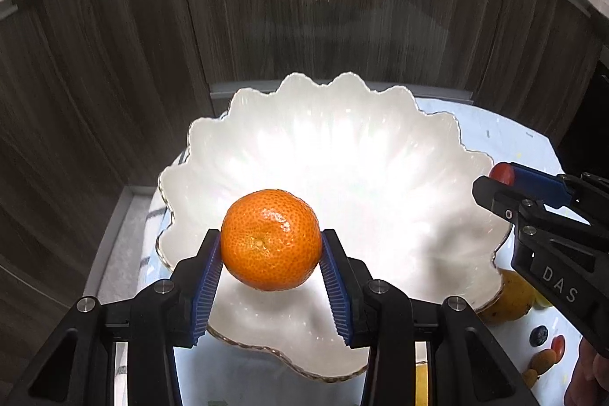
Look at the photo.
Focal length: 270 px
Input: Vertically in the frame, which direction is the white scalloped bowl at <384, 172> from the tangerine: down or up?
Output: Up
Input: Taking the white scalloped bowl at <384, 172> as the fixed target, in which direction, right or left, must the tangerine travel within the frame?
Output: Right
Input: In comparison to the white scalloped bowl at <384, 172>, how is the tangerine placed relative to the camera: closer or farther?
Output: Closer
